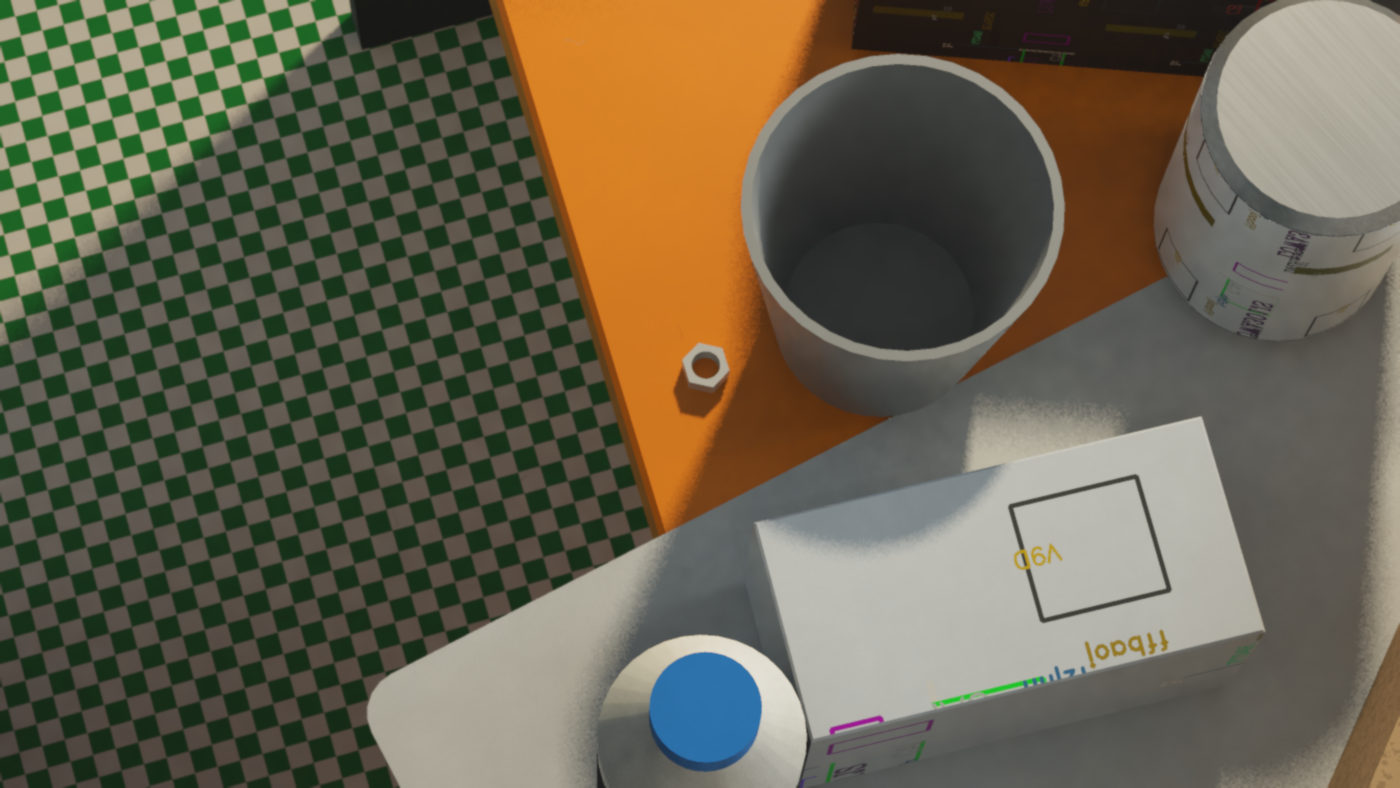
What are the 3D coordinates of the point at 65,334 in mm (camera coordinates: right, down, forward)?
(-312, -29, 1984)

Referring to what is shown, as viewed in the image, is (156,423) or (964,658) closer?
(964,658)

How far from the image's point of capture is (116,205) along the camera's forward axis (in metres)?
2.003

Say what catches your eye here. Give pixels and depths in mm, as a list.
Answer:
- box (1004, 600): 1145 mm
- nut (705, 353): 1234 mm

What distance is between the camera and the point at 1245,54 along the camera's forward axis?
3.781 feet

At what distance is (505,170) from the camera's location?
2.013m

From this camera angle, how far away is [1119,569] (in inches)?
45.21

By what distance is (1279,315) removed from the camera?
1215 millimetres

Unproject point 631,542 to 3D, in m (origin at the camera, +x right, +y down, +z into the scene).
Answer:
(-0.033, 0.072, 1.961)

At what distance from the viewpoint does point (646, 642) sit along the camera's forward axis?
47.73 inches

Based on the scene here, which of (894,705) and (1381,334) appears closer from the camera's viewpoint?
(894,705)

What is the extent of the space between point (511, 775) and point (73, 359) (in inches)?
32.68

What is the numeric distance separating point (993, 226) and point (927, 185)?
27 mm

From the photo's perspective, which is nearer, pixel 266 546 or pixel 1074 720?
pixel 1074 720

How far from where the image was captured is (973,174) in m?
1.196

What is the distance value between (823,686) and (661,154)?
0.203 metres

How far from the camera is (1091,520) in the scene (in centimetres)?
115.2

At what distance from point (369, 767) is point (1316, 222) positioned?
2.899ft
